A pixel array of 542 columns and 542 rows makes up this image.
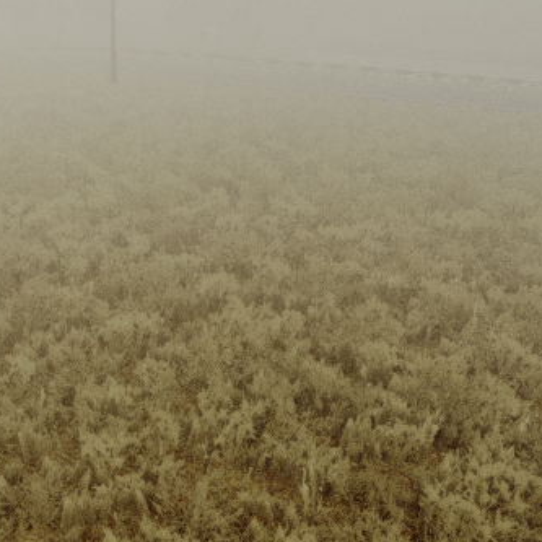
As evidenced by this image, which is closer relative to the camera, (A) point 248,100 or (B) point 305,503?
(B) point 305,503

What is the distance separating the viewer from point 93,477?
486cm

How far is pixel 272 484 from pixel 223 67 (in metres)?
33.8

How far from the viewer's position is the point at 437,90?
29.8m

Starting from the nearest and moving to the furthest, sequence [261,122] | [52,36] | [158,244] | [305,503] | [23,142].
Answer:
1. [305,503]
2. [158,244]
3. [23,142]
4. [261,122]
5. [52,36]

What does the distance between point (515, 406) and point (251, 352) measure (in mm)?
2736

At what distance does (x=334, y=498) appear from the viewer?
199 inches

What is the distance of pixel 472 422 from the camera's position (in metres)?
5.70

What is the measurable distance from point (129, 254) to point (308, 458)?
447cm

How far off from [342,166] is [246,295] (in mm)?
7865

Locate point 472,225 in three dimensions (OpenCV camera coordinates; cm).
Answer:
(371, -93, 1056)

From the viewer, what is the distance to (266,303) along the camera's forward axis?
7.74 m

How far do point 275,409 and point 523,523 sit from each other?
2.23m

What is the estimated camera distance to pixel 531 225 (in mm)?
11173

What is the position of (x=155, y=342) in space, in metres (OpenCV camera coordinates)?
(-1.39, 0.82, 6.10)

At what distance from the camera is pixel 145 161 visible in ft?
40.9

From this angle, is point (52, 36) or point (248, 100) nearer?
point (248, 100)

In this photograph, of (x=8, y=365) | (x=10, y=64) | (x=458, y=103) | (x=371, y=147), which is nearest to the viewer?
(x=8, y=365)

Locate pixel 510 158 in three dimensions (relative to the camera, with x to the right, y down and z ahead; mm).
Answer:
(6758, -3356, 16115)

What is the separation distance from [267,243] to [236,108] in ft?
43.0

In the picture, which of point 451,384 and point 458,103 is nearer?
point 451,384

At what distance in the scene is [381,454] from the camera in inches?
223

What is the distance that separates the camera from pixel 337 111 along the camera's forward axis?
2147 cm
